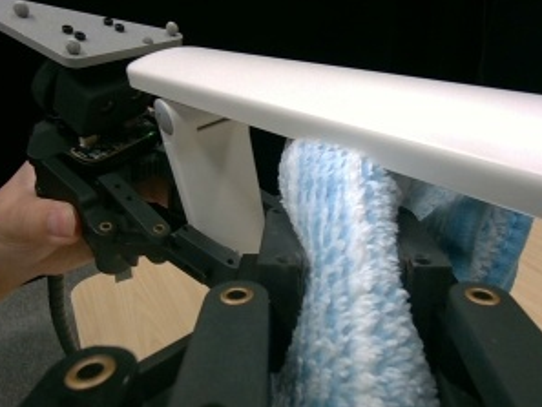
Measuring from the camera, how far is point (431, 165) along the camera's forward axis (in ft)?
0.246

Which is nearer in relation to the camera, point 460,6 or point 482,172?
point 482,172

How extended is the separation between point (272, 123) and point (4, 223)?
0.168 m

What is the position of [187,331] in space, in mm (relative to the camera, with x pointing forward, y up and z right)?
(444, -141, -91)

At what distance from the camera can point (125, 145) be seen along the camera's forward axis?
8.27 inches

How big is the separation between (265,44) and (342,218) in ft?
4.341

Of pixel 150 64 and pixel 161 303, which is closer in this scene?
pixel 150 64

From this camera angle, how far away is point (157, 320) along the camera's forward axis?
1.521 feet

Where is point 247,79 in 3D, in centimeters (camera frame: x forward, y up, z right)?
(13.6, 4.2, -0.8)

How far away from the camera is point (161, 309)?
0.477 m

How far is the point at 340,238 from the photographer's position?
0.260ft

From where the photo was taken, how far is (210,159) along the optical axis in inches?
6.71

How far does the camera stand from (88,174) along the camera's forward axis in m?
0.201

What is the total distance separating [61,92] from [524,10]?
1.658 metres

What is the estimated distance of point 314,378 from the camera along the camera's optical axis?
69 millimetres

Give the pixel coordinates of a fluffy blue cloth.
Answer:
(354, 289)

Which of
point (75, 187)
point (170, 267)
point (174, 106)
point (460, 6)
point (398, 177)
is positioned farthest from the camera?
point (460, 6)

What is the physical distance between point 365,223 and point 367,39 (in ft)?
5.179
